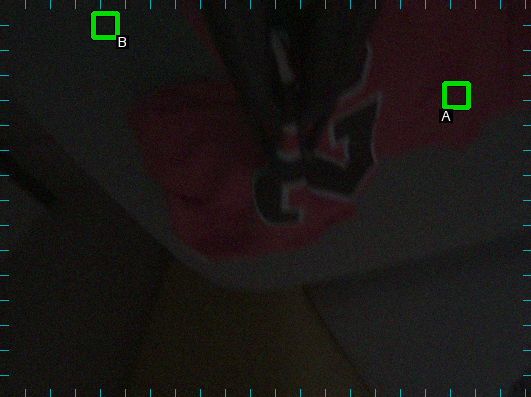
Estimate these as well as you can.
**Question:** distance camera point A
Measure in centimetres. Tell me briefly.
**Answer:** 15.4 cm or so.

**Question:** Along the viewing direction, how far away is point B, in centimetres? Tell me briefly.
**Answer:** Depth: 17.0 cm.

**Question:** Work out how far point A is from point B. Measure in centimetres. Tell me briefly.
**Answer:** Looks like 22.6 cm.

